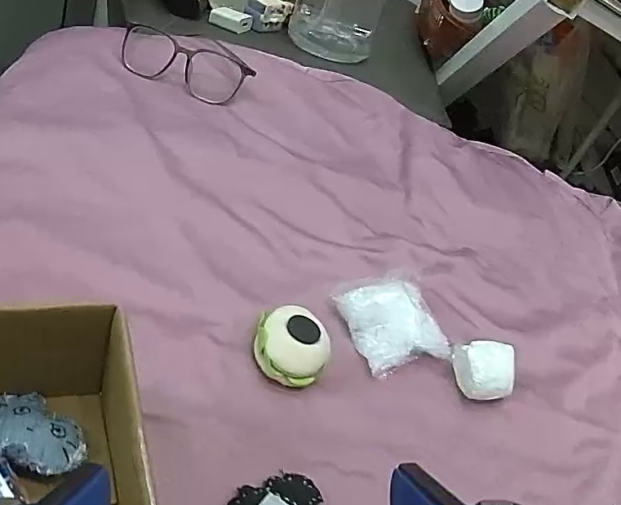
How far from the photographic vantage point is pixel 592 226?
0.668 m

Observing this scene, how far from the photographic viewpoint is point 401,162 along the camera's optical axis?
61.7 centimetres

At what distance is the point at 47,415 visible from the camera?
310mm

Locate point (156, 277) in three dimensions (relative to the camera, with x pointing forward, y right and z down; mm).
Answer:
(427, -111, 17)

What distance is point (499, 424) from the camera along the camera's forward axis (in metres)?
0.432

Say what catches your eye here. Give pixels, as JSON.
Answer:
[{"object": "cardboard box", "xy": [145, 439]}]

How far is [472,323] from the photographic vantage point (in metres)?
0.502

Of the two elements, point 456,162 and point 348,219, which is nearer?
point 348,219

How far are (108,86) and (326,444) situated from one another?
1.261 ft

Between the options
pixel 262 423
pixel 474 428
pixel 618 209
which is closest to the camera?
pixel 262 423

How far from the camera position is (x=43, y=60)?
553mm

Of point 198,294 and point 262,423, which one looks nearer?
point 262,423

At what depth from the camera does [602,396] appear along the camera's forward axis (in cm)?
49.5

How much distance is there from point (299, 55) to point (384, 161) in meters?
0.265

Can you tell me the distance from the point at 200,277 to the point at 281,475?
0.158 metres

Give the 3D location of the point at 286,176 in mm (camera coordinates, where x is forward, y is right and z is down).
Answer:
(539, -20, -68)

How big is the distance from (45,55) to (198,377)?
393 mm

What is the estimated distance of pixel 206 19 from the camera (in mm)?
793
